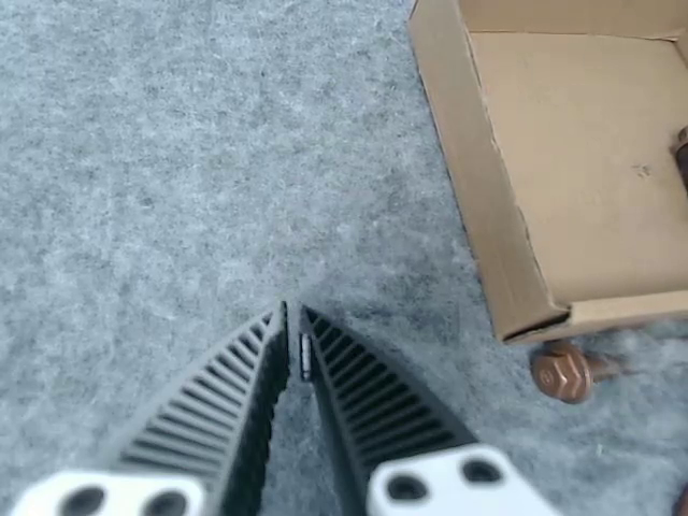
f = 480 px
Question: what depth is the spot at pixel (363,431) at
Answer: It's 8.8cm away.

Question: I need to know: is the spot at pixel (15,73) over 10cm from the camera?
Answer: Yes.

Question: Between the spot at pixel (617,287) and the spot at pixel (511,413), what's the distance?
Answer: The distance is about 7.0cm.

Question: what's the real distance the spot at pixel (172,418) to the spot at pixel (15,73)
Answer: About 17.6cm, straight-line.

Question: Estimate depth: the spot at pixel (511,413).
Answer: Maybe 16.2cm.

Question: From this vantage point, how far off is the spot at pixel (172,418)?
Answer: Its depth is about 9.0cm.

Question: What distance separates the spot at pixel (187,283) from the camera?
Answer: It's roughly 16.5cm from the lens.

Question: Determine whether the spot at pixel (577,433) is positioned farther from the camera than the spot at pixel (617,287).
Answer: No.

